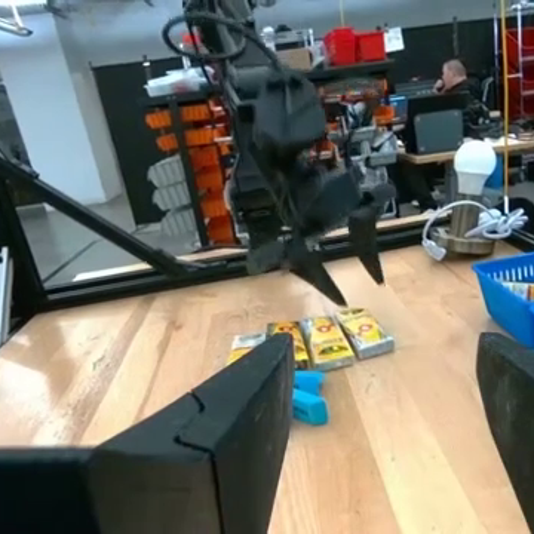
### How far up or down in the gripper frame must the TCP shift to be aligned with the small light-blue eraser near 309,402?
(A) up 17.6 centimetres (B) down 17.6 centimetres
B

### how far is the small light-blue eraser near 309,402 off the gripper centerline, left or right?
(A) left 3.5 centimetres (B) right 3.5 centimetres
A

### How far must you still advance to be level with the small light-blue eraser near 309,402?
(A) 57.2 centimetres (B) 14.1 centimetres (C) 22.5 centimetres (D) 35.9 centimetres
C

